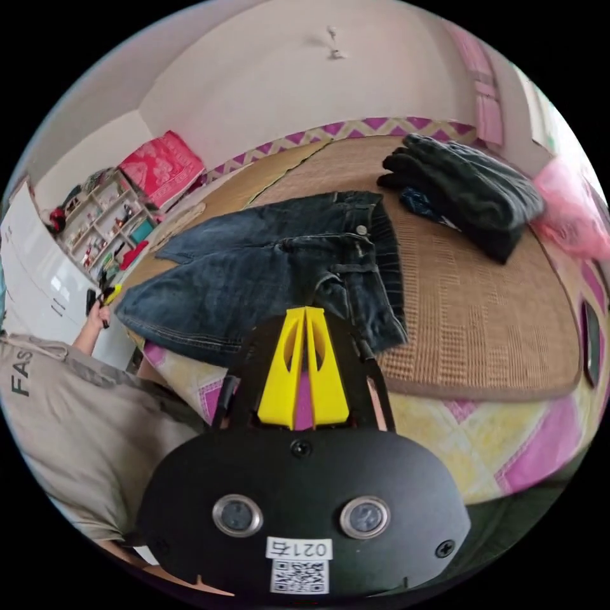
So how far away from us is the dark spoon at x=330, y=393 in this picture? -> Not in frame.
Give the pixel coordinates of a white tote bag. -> Not in the image.
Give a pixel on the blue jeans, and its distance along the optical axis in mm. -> x=273, y=279, 445 mm
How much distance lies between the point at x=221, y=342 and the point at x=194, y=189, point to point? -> ~3681 mm.
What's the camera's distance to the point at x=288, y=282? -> ~422 mm.
